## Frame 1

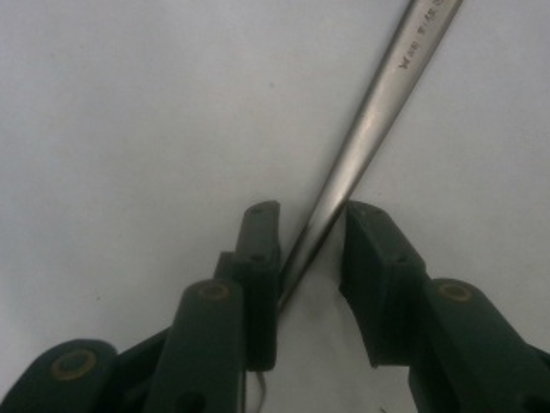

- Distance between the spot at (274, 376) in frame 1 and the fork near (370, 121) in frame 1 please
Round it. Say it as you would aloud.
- three inches
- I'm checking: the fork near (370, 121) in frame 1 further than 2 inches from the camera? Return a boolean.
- true
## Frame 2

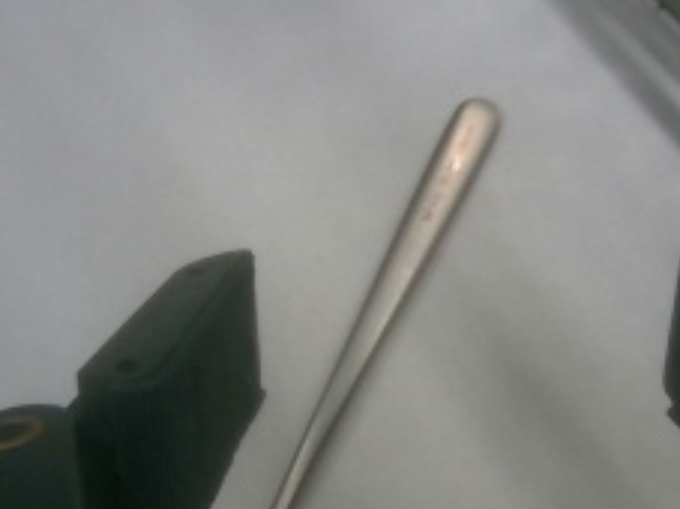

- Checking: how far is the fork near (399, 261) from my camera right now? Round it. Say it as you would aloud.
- seven inches
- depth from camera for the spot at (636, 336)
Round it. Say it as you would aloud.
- six inches
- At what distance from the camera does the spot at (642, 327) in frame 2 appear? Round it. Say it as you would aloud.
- six inches
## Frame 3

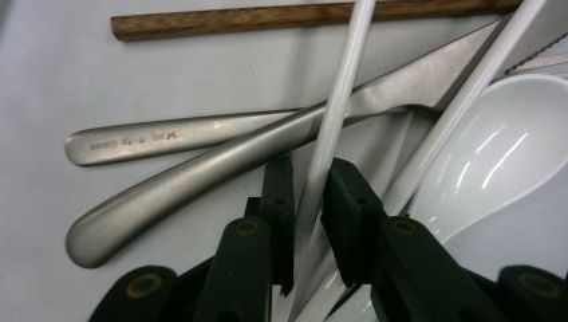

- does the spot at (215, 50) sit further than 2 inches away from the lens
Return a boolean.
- true
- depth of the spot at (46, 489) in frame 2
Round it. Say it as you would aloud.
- two inches
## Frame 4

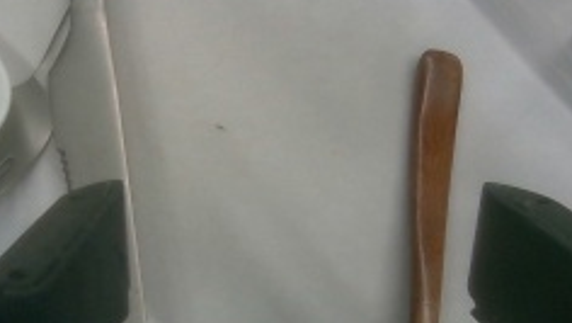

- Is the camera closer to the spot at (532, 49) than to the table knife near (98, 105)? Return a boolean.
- false
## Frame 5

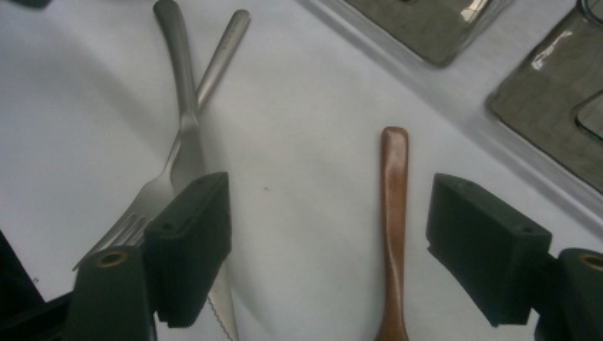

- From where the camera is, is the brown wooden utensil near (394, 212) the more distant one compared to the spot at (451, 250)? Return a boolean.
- true
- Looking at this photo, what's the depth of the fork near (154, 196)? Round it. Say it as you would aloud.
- seven inches
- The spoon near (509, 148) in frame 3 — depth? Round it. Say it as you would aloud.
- four inches
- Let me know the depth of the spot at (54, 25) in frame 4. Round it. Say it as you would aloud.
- seven inches
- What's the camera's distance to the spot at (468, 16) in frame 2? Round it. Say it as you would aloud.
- seven inches
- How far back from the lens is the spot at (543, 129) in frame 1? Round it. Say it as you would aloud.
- four inches
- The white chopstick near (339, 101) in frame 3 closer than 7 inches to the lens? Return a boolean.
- true
